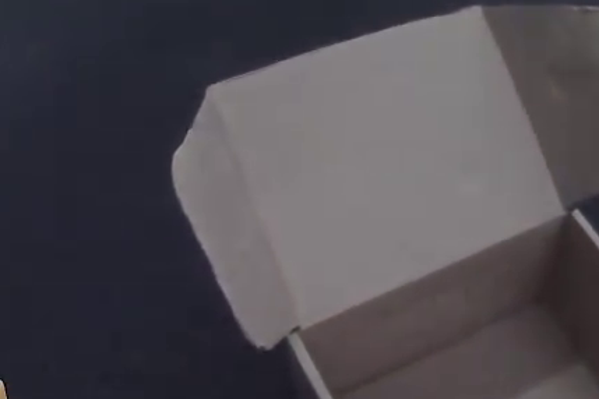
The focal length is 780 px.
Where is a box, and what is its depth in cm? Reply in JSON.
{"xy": [379, 186], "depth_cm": 38.0}
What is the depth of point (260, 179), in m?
0.37
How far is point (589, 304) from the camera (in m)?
0.42
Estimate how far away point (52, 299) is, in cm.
50.1
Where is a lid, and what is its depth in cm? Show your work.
Location: (356, 165)
Edge pixels: (373, 35), (471, 252)
Apparent span = √((471 - 373)² + (252 - 35)²) = 238 px
True span ≈ 12.3 cm
Depth = focal length × true span / apparent span = 780 × 12.3 / 238 = 40.3 cm
